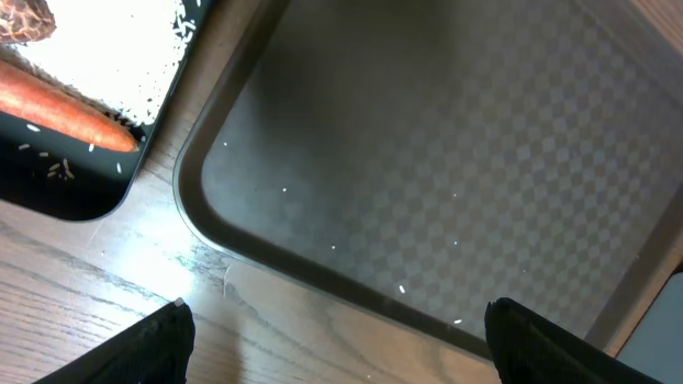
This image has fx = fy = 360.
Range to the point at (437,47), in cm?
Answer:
It's about 25.2 centimeters away.
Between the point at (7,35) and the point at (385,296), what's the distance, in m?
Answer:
Approximately 0.279 meters.
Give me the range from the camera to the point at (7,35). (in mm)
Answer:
It's about 175 millimeters away.
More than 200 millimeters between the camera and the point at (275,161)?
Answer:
Yes
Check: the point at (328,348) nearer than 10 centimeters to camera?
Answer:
No
